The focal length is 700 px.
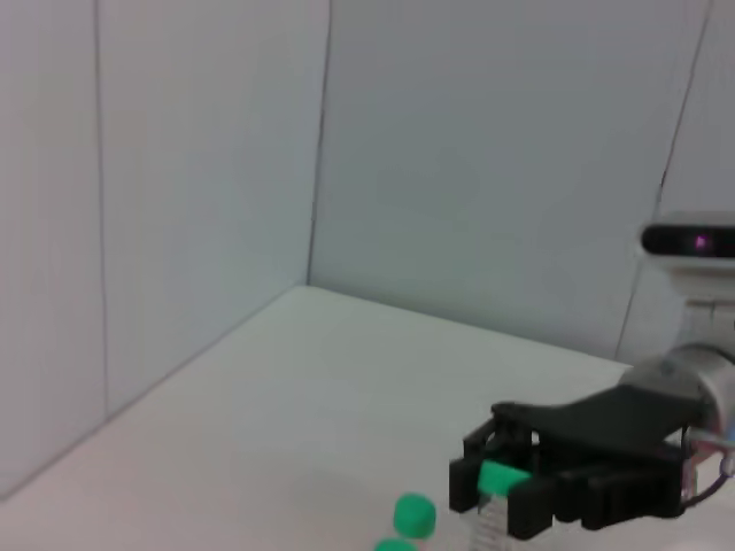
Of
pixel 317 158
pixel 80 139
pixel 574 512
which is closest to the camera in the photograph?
pixel 574 512

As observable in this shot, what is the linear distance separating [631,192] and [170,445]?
0.527m

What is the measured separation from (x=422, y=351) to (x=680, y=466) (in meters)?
0.483

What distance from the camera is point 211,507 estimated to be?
0.494m

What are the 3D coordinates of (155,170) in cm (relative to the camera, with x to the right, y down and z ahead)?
(-15.8, -8.4, 54.6)

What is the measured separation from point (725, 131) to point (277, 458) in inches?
21.22

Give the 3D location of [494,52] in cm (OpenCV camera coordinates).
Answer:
(14.2, -23.9, 74.2)

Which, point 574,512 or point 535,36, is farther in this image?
point 535,36

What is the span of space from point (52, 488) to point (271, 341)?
282 millimetres

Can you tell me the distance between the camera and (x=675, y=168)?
728 millimetres

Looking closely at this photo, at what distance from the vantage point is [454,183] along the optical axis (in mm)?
799

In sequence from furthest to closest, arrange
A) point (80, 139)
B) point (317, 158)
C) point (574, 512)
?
1. point (317, 158)
2. point (80, 139)
3. point (574, 512)

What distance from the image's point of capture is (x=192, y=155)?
23.20 inches

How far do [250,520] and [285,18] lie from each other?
46.3 centimetres

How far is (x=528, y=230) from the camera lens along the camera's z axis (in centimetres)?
79.2

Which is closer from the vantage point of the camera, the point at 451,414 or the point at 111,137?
the point at 111,137

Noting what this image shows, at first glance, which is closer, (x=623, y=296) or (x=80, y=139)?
(x=80, y=139)

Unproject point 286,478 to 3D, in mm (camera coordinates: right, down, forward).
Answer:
(-55, 152, 533)

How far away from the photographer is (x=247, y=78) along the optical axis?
2.104 feet

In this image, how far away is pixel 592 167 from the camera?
2.462 ft

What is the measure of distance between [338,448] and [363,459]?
24 millimetres

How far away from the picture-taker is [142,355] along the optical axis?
596mm

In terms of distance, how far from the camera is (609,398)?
1.082 ft
